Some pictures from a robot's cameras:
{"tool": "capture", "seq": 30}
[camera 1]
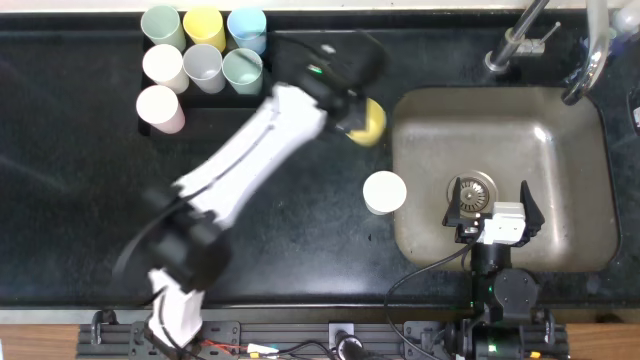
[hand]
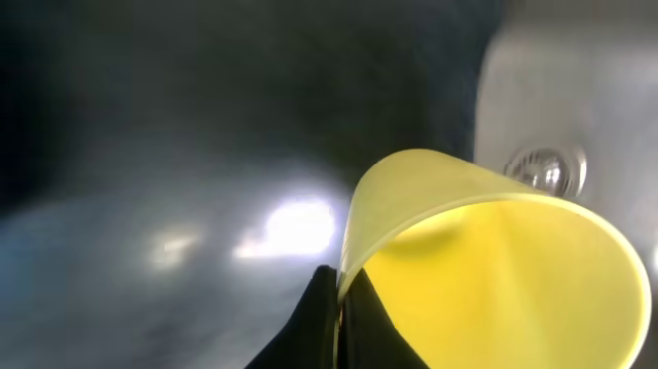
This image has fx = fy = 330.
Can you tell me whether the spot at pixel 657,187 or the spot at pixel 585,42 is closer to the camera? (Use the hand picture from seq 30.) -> Pretty sure it's the spot at pixel 585,42.
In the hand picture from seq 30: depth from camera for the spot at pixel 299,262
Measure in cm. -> About 21.4 centimetres from the camera.
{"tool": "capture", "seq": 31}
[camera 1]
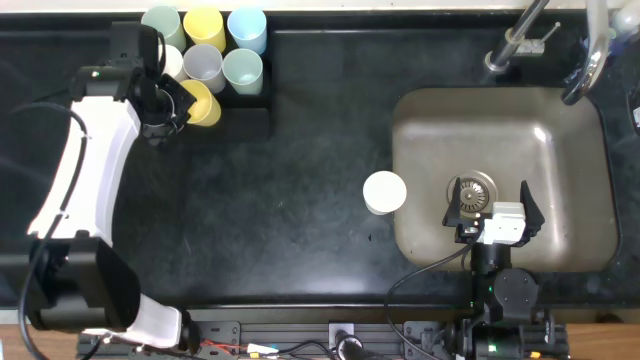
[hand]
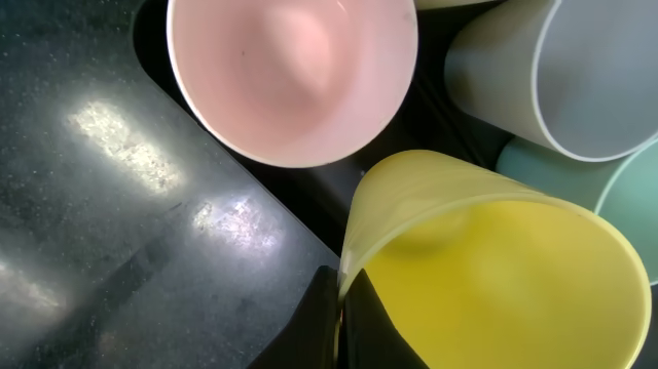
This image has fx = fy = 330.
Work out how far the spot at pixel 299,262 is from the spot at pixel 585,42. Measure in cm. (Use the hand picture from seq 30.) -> About 23.7 centimetres, straight-line.
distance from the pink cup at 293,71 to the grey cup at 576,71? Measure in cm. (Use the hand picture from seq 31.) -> It's about 14.5 centimetres.
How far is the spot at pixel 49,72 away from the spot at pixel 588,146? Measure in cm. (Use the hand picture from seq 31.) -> The distance is about 25.8 centimetres.
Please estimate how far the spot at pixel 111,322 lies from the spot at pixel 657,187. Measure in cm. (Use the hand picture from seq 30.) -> They're about 39.5 centimetres apart.
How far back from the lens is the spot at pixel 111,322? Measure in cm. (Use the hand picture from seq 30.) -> Somewhere near 20.2 centimetres.
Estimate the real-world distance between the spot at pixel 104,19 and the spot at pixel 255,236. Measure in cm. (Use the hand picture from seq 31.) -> Close to 14.0 centimetres.
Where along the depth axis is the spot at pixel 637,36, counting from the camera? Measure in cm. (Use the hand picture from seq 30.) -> Looks like 22.3 centimetres.
